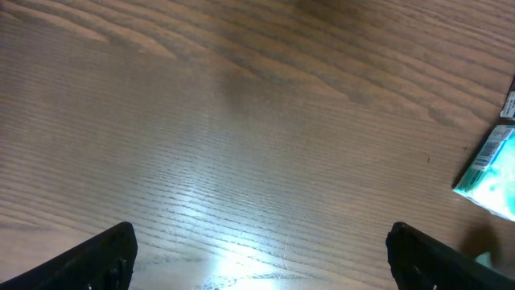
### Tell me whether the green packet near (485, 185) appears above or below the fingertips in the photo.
Above

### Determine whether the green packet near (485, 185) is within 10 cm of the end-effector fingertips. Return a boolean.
False

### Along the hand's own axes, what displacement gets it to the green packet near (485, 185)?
Right 20.6 cm, down 6.4 cm, forward 12.5 cm

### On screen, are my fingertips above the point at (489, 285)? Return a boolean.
True

